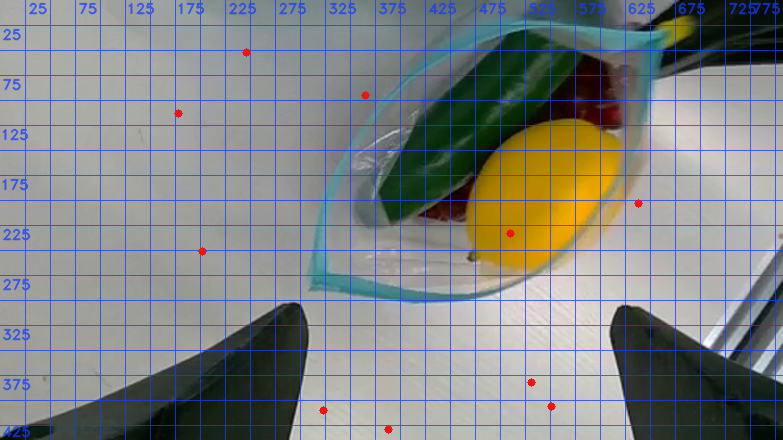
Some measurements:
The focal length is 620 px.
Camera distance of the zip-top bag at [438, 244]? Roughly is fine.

Close to 374 mm.

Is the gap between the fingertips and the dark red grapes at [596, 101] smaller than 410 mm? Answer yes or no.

Yes

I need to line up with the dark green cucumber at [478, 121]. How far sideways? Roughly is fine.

Maybe 4 mm to the right.

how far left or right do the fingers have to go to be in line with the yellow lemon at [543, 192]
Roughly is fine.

Close to 34 mm to the right.

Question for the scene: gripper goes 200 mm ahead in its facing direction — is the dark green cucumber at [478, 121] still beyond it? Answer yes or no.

No

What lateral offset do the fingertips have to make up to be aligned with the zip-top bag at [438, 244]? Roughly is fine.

Roughly 19 mm to the left.

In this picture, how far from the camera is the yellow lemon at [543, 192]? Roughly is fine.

Maybe 288 mm.

